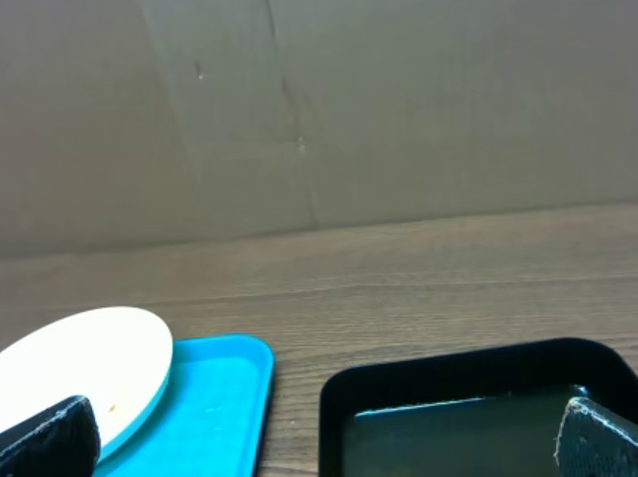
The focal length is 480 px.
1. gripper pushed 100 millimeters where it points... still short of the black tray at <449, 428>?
Yes
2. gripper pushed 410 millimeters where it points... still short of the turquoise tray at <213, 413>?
No
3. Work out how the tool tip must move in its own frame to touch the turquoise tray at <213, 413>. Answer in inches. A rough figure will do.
Left by 3 inches, then down by 8 inches, then forward by 8 inches
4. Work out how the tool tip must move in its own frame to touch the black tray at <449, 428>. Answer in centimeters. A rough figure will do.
Right by 8 centimeters, then down by 17 centimeters, then forward by 16 centimeters
